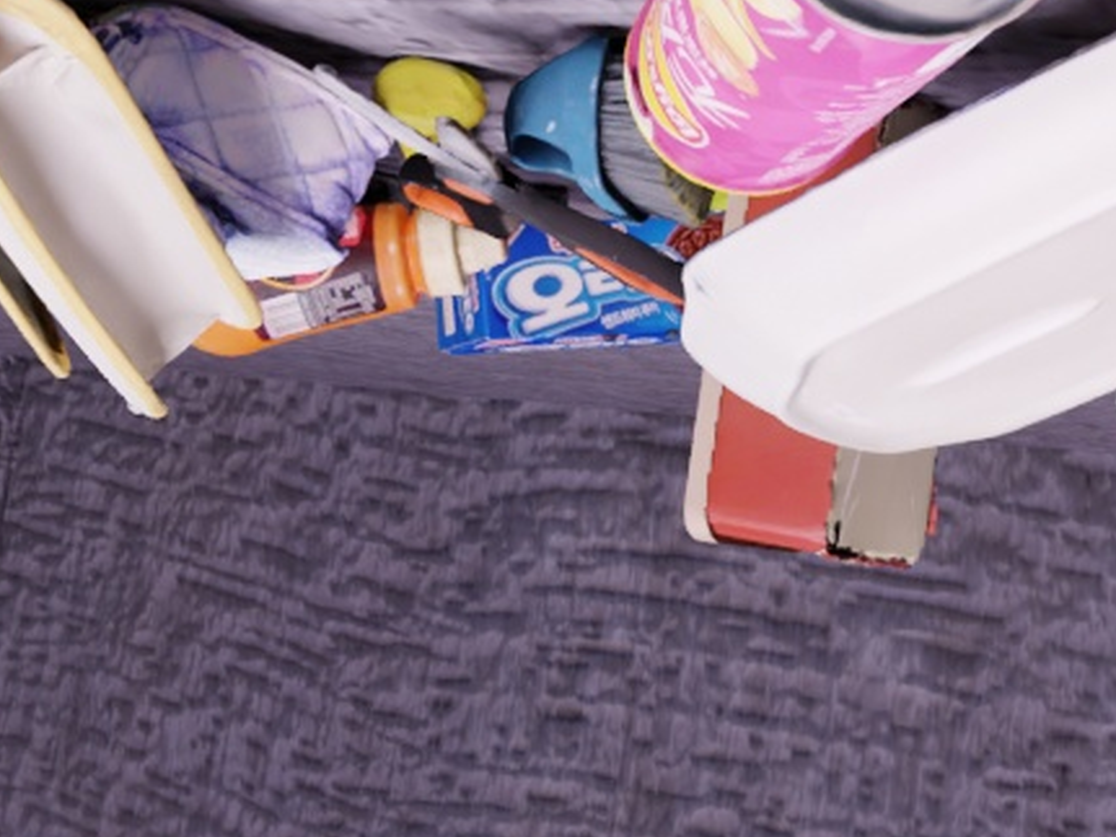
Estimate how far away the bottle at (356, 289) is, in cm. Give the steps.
Edge pixels: (195, 341), (505, 245)
True size across the line of sight ≈ 14.4 cm
Size in pixels = √((505 - 195)² + (341 - 245)²) = 325 px
Focal length ≈ 2380 px
Depth = focal length × true size / size in pixels = 2380 × 14.4 / 325 = 105.5 cm
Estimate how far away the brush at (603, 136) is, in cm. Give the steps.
Edge pixels: (583, 38), (695, 225)
True size across the line of sight ≈ 7.8 cm
Size in pixels = √((695 - 583)² + (225 - 38)²) = 218 px
Depth = focal length × true size / size in pixels = 2380 × 7.8 / 218 = 85.2 cm
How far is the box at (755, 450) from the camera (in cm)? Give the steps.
Edge pixels: (917, 98), (908, 566)
True size across the line of sight ≈ 17.1 cm
Size in pixels = √((917 - 908)² + (566 - 98)²) = 468 px
Depth = focal length × true size / size in pixels = 2380 × 17.1 / 468 = 87.0 cm
